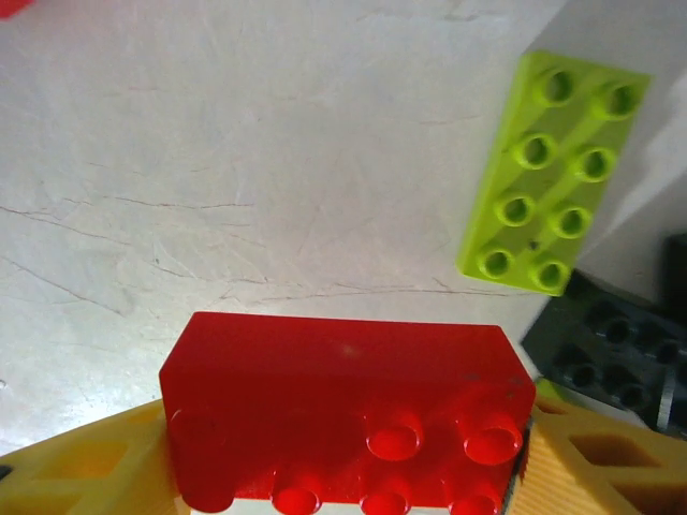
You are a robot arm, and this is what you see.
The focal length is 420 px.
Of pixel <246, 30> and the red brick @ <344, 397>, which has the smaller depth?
That would be the red brick @ <344, 397>.
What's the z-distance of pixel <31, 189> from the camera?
Roughly 0.135 m.
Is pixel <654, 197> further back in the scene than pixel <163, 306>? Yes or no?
No.
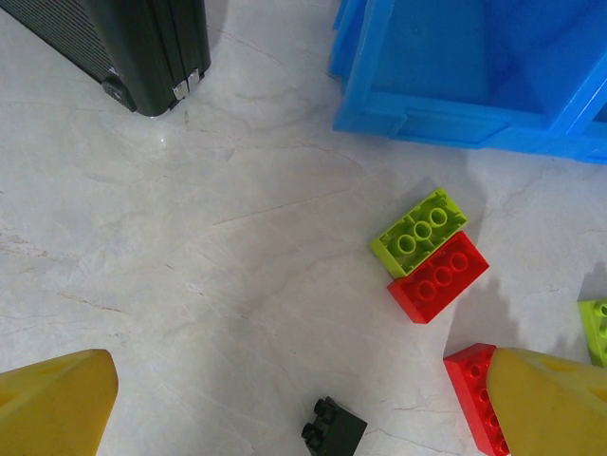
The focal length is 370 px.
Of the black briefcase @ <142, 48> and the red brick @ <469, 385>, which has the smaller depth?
That would be the black briefcase.
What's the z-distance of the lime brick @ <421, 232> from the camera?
Roughly 0.261 m.
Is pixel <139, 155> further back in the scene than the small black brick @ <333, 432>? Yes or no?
Yes.
